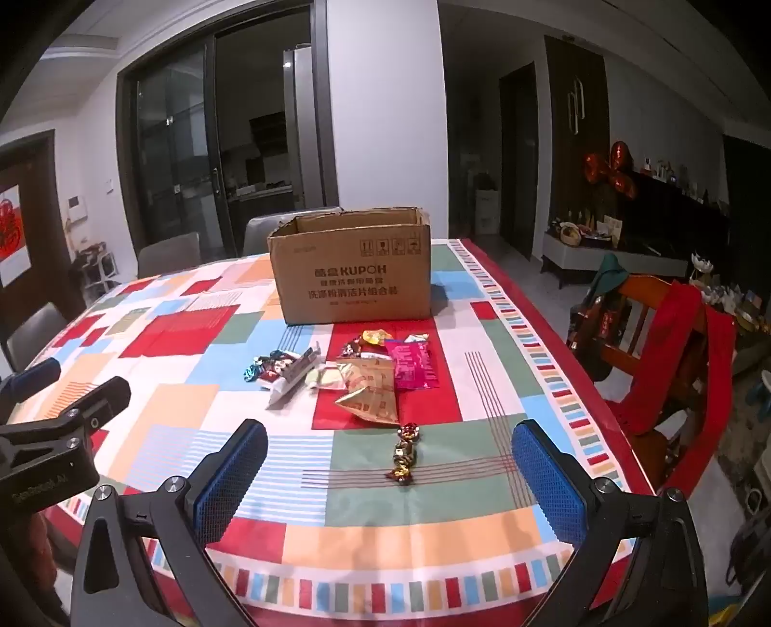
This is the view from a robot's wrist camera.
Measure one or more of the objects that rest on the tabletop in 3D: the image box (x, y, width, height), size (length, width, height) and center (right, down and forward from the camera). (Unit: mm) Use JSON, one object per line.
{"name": "gold wrapped candy", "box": [393, 440, 22, 27], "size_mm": [18, 18, 18], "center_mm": [17, 125, 239]}

